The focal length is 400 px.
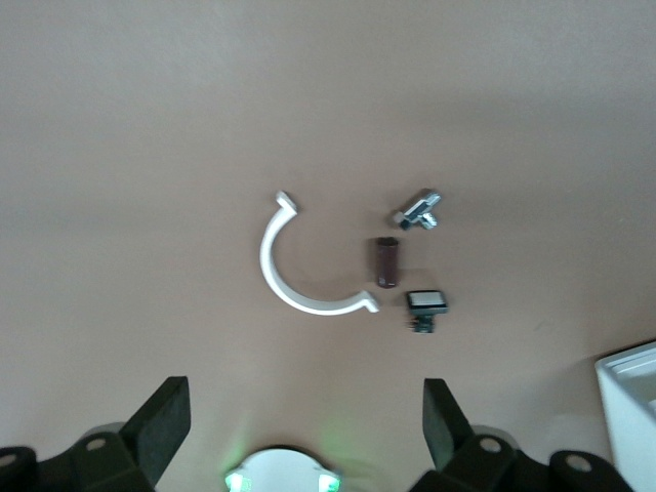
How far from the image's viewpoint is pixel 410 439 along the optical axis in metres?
0.663

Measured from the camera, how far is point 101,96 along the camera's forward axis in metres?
0.442

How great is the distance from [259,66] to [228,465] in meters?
0.642

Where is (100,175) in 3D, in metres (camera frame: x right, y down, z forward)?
(-0.280, -0.091, 0.479)

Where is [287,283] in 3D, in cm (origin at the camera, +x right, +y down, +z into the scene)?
(-5.9, 4.5, 54.1)

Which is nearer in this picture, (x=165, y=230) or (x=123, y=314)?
(x=165, y=230)

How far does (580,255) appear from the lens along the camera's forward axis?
52.4 centimetres

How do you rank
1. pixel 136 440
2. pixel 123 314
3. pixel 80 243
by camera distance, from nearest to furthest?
pixel 136 440, pixel 80 243, pixel 123 314

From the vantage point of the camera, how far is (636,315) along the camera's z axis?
1.845 ft

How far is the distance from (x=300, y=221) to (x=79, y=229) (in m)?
0.287

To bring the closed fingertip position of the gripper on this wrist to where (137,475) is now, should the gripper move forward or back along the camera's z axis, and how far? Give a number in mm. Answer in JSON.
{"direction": "back", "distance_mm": 76}

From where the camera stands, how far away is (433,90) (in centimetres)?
44.0

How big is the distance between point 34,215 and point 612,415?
857mm

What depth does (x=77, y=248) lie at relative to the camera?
51.9 centimetres

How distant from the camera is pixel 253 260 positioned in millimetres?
526

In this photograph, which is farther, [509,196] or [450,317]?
[450,317]

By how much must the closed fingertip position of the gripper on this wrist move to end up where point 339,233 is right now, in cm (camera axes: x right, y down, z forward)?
(2.1, -8.4, 34.6)

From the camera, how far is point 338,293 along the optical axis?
1.796ft

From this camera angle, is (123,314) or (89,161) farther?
(123,314)

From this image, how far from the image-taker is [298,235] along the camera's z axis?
512mm

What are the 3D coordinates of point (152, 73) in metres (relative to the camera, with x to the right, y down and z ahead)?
(-0.197, -0.194, 0.433)

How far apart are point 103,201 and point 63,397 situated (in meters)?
0.352

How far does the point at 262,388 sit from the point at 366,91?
45.5 centimetres

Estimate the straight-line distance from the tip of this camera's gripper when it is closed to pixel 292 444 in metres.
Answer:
0.572

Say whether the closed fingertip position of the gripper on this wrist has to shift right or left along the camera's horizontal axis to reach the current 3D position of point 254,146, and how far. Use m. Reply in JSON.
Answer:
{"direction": "left", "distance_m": 0.079}

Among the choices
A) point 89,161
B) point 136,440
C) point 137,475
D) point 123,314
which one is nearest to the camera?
point 137,475

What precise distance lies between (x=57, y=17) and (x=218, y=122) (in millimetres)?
188
